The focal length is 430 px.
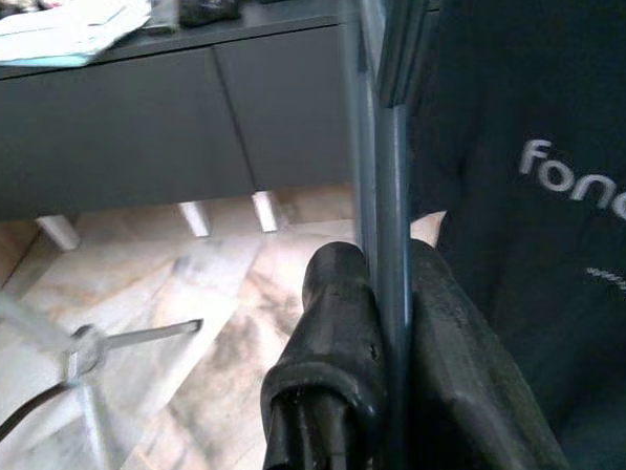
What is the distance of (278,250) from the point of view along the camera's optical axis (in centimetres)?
112.6

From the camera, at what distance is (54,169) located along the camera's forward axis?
882mm

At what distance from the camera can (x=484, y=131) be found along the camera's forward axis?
374 millimetres

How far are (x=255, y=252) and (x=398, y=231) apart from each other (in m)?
1.080

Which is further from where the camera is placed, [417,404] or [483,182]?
[483,182]

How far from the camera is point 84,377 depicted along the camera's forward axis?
0.603 meters

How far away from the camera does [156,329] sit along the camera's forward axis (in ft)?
2.655

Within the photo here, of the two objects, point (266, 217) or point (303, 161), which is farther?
point (266, 217)

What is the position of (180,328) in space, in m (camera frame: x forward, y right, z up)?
(0.901, -0.285, -0.202)

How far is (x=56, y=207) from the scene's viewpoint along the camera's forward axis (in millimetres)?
959

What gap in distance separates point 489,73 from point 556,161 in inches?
3.50

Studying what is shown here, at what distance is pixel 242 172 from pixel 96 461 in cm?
57.4

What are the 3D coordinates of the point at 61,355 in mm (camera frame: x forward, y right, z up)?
(581, -353, -168)

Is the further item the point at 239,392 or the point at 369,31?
the point at 239,392

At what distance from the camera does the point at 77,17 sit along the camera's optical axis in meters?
0.774

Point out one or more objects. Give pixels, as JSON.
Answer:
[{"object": "thin dark hanger", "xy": [390, 171]}]

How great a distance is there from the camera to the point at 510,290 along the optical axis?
0.465 meters

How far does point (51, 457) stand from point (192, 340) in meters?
0.339
